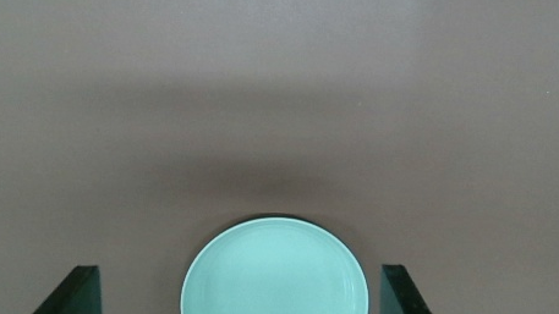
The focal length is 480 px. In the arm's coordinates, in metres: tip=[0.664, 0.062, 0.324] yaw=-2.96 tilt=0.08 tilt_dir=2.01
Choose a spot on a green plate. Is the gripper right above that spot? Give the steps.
Green plate: at (273, 297)
Spot straight below the gripper: (255, 103)
Error right in the picture ≈ 0.016 m
Error up in the picture ≈ -0.214 m
Picture right, in the arm's axes = (cos(yaw), sin(yaw)) = (cos(-2.96), sin(-2.96)) = (-0.984, -0.181)
Picture up, in the arm's axes = (-sin(yaw), cos(yaw)) = (0.181, -0.984)
Move = error right × picture right + error up × picture up = 0.016 × (-0.984, -0.181) + (-0.214) × (0.181, -0.984) = (-0.054, 0.208) m
Target = tip + move = (0.664, 0.062) + (-0.054, 0.208) = (0.610, 0.270) m
Length of the move = √((-0.054)² + 0.208²) = 0.215 m
Lined up (within 0.02 m)? 0.215 ≥ 0.02, so no
